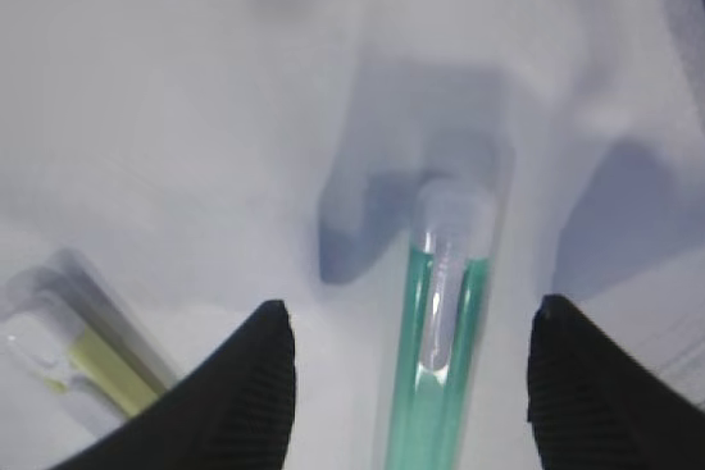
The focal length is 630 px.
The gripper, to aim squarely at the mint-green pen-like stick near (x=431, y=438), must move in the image down.
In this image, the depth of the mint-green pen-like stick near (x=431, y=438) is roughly fourteen centimetres.
